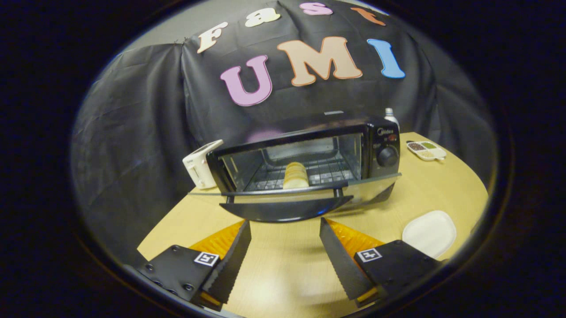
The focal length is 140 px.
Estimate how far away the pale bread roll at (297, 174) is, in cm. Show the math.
Real size ≈ 4.5 cm
Edges: (284, 176), (306, 174)
Size in pixels = sqrt((306 - 284)^2 + (176 - 174)^2) = 22 px
Distance = focal length * real size / size in pixels = 140 * 4.5 / 22 = 28.6 cm
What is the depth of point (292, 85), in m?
0.598
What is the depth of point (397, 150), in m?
0.193
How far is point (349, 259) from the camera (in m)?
0.064
